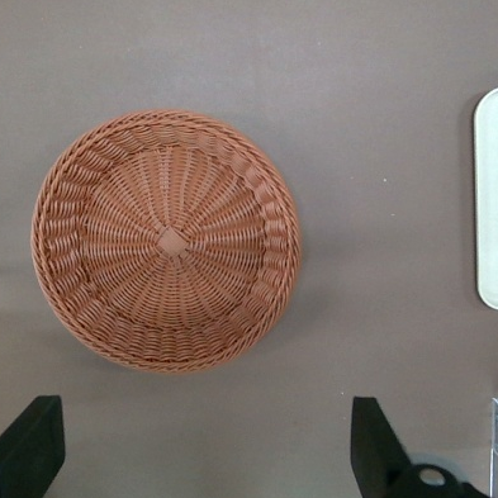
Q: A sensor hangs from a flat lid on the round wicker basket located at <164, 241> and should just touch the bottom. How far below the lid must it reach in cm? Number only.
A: 4.5
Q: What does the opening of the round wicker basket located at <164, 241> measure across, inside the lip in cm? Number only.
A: 27.2
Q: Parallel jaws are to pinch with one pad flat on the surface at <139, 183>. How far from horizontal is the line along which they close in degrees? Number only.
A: 89
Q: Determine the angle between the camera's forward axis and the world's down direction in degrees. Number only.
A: 12
